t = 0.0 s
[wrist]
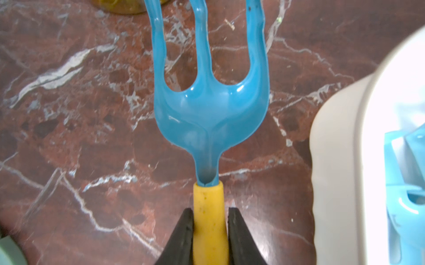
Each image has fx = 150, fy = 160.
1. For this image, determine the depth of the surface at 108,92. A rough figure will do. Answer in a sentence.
The surface at 108,92 appears at a camera distance of 0.14 metres.
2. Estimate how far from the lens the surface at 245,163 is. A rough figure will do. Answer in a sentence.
Measured from the camera, the surface at 245,163 is 0.13 metres away.
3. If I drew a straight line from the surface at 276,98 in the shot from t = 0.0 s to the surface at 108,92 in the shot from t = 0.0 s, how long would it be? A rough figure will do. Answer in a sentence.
Taking depth into account, the surface at 276,98 in the shot from t = 0.0 s and the surface at 108,92 in the shot from t = 0.0 s are 0.16 metres apart.
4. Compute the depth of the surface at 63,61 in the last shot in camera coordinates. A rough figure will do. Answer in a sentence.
The camera depth at the surface at 63,61 in the last shot is 0.15 metres.
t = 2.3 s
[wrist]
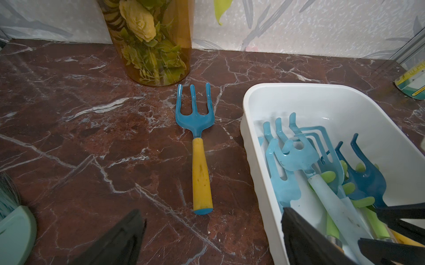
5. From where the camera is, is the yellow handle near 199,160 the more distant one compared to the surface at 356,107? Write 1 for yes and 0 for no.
0
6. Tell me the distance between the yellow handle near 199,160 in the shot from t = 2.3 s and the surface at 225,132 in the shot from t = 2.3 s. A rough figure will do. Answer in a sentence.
Measured in 3D, the distance from the yellow handle near 199,160 in the shot from t = 2.3 s to the surface at 225,132 in the shot from t = 2.3 s is 0.08 metres.
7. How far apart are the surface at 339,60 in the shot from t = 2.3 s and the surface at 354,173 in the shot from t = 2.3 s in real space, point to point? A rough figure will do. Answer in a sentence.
A straight line from the surface at 339,60 in the shot from t = 2.3 s to the surface at 354,173 in the shot from t = 2.3 s would be 0.40 metres long.
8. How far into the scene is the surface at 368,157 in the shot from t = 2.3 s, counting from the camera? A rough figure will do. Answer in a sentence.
The camera depth at the surface at 368,157 in the shot from t = 2.3 s is 0.26 metres.
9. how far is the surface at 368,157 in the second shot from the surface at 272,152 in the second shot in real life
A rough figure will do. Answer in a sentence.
Going straight from the surface at 272,152 in the second shot to the surface at 368,157 in the second shot covers 0.17 metres.
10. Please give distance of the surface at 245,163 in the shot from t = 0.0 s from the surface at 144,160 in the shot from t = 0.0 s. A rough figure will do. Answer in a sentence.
Measured point to point, the surface at 245,163 in the shot from t = 0.0 s and the surface at 144,160 in the shot from t = 0.0 s are 0.09 metres apart.
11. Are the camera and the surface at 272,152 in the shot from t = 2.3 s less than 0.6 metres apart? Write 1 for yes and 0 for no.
1
